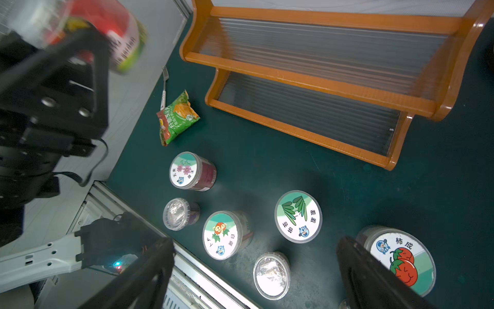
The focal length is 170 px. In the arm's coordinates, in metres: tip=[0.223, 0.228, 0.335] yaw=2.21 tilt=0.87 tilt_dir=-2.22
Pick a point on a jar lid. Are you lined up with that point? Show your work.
Jar lid: pixel (297, 209)
Where the gripper would land if lowered straight down: (295, 229)
Gap right in the image ≈ 0.006 m
Gap up in the image ≈ 0.032 m
Image right, in the arm's axes = (cos(yaw), sin(yaw)) = (cos(2.21), sin(2.21)) = (-0.597, 0.803)
Image up, in the arm's axes = (-sin(yaw), cos(yaw)) = (-0.803, -0.597)
Move = gap right * image right + gap up * image up = 0.006 * (-0.597, 0.803) + 0.032 * (-0.803, -0.597) = (-0.029, -0.014) m
Target = tip + move = (0.223, 0.228) + (-0.029, -0.014) = (0.194, 0.214) m
Distance to move = sqrt((-0.029)^2 + (-0.014)^2) = 0.032 m
Lined up (within 0.02 m)? 0.032 >= 0.02, so no
